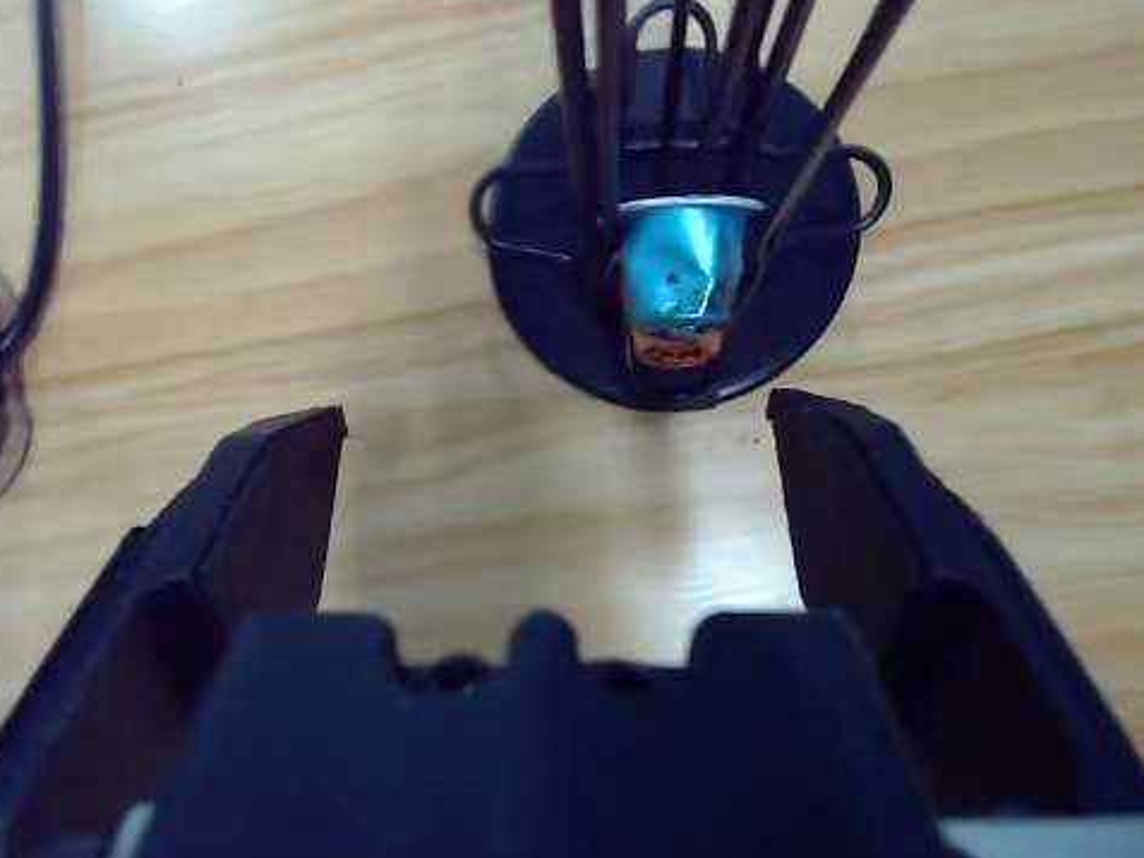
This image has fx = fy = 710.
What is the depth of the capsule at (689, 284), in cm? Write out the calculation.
True size ~ 2.5 cm
Opposite edges: (622, 284), (739, 284)
Apparent size = 739 - 622 = 117 px
Distance = focal length * true size / apparent size = 710 * 2.5 / 117 = 15.2 cm
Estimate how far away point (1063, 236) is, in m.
0.208
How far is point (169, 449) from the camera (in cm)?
23.3
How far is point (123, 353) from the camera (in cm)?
23.7
